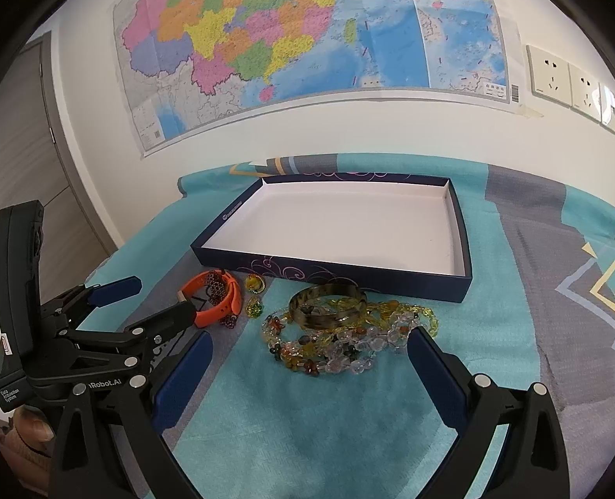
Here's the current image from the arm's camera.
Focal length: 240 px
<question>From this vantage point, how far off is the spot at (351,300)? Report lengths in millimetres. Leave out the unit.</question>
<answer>194</answer>
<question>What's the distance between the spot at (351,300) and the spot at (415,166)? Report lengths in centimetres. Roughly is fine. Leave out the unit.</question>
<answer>26</answer>
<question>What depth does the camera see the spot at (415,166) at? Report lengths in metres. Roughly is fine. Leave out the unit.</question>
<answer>0.33</answer>
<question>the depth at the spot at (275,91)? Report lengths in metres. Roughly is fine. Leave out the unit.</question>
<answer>0.36</answer>
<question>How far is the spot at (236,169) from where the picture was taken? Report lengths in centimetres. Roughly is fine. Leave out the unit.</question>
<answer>47</answer>
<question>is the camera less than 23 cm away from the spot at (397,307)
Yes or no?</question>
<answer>yes</answer>
